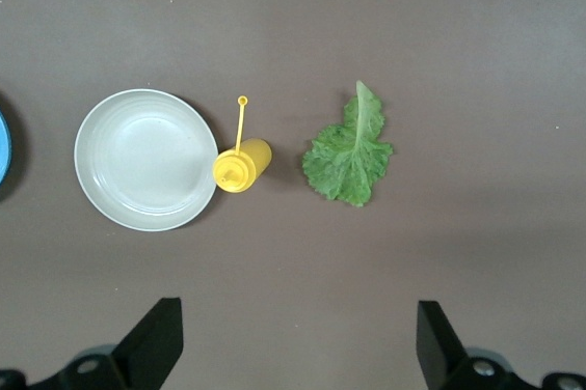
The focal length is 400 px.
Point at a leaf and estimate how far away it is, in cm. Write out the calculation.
Pixel: (346, 159)
Edges: (322, 194), (382, 115)
Size in pixels = sqrt((382 - 322)**2 + (194 - 115)**2) = 99 px
Physical size ~ 13.9 cm
Depth = focal length * physical size / size in pixels = 400 * 13.9 / 99 = 56.2 cm
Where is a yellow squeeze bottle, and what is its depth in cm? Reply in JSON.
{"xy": [238, 167], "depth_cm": 42.1}
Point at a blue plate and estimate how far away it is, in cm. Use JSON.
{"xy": [2, 138], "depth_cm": 54.1}
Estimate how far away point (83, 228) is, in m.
0.59
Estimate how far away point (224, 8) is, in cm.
54.0
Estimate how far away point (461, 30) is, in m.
0.55
